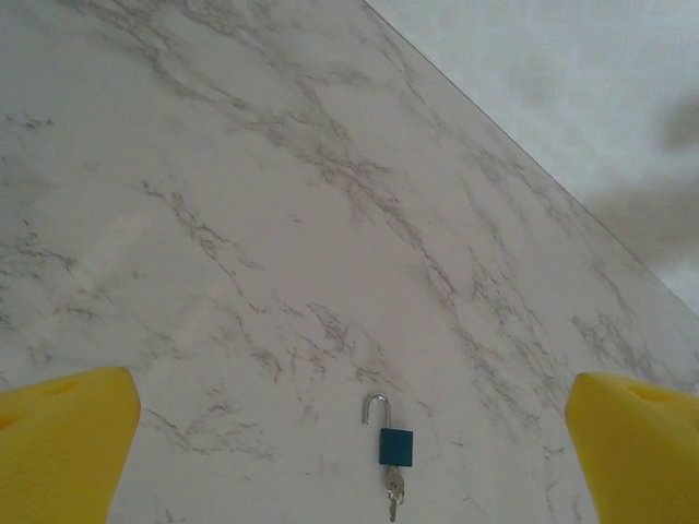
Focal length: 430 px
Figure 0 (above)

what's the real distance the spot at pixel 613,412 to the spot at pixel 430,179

362 millimetres

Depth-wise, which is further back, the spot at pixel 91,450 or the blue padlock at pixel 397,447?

The blue padlock at pixel 397,447

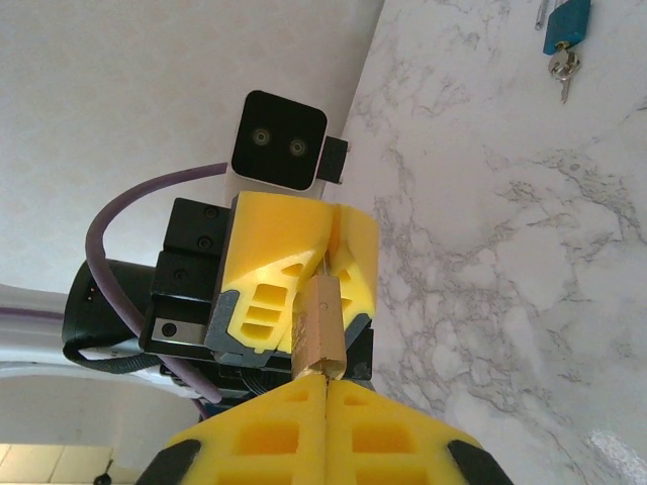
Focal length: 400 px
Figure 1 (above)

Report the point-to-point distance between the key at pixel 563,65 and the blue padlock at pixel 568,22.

24 millimetres

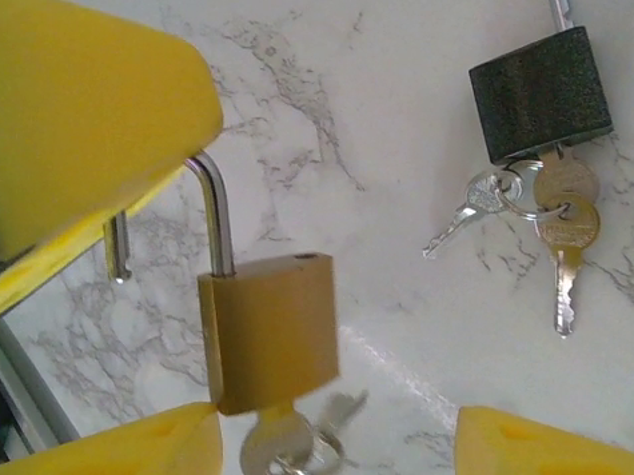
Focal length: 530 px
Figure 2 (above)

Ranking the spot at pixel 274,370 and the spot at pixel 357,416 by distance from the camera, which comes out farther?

The spot at pixel 357,416

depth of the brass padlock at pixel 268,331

88 millimetres

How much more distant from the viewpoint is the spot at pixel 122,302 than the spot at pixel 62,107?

208 millimetres

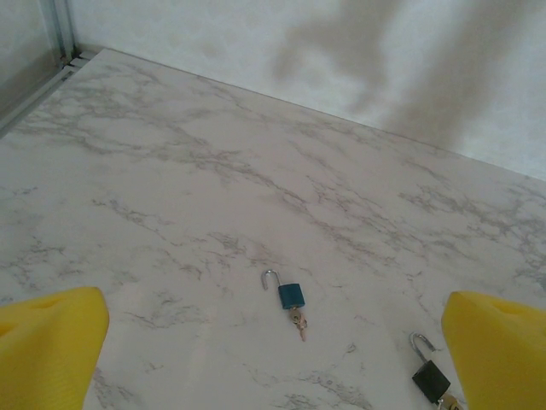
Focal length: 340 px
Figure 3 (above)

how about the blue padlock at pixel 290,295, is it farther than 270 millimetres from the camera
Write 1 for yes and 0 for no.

1

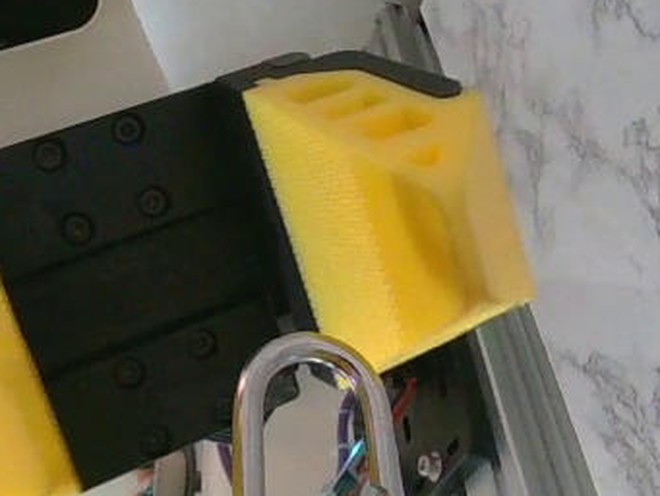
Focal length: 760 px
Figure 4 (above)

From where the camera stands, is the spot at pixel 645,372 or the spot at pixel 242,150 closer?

The spot at pixel 242,150

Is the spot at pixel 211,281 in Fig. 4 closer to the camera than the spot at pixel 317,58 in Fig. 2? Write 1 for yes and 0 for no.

1

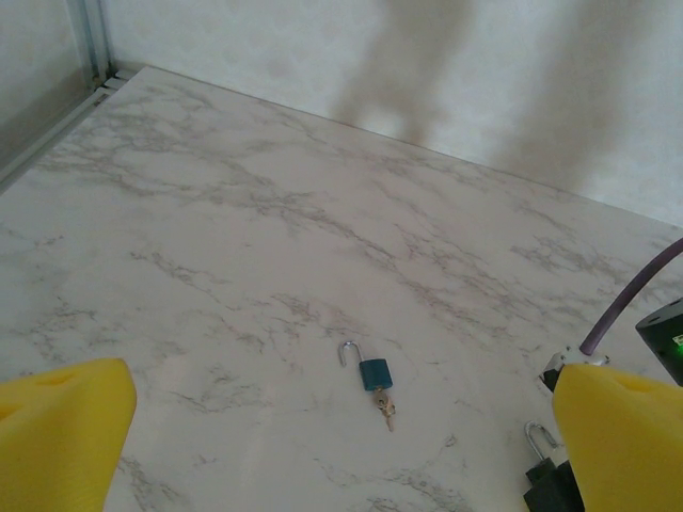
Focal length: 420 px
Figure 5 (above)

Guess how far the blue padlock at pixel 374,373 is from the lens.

363 millimetres

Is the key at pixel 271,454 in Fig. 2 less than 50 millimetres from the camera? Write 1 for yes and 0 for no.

0

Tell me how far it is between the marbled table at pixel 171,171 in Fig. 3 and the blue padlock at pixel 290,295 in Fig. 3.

228 millimetres

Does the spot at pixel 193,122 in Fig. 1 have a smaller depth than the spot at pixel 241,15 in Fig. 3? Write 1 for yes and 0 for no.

0

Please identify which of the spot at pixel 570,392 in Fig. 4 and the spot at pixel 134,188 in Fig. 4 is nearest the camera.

The spot at pixel 134,188 in Fig. 4

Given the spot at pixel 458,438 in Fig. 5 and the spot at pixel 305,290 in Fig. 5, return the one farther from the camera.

The spot at pixel 305,290 in Fig. 5

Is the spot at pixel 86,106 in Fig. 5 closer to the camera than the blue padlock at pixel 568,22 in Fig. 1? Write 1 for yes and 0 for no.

0

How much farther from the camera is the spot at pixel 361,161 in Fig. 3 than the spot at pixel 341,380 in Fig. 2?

375 millimetres

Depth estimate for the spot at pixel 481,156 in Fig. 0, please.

477 millimetres

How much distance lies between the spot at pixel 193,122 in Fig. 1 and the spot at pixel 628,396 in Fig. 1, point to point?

628 millimetres

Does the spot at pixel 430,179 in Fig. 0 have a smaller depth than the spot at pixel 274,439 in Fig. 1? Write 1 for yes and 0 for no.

0

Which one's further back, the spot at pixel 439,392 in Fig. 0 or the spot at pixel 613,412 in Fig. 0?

The spot at pixel 439,392 in Fig. 0

